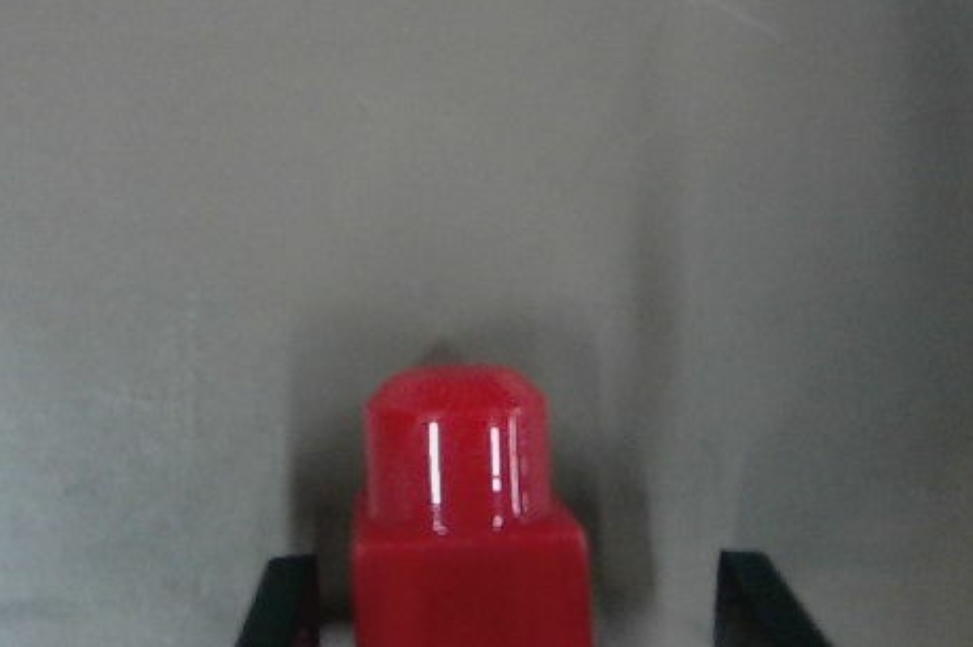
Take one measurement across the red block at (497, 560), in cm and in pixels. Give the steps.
Real span ≈ 3.1 cm
Endpoints: (353, 565), (585, 558)
Span in the image = √((585 - 353)² + (565 - 558)²) = 232 px
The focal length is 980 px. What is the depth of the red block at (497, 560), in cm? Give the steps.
Depth = focal length · real span / span in the image = 980 · 3.1 / 232 = 13.1 cm
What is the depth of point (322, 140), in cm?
15.8
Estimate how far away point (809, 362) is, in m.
0.16
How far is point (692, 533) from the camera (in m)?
0.16
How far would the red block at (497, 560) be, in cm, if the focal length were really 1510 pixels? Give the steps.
Depth = focal length · real span / span in the image = 1510 · 3.1 / 232 = 20.2 cm
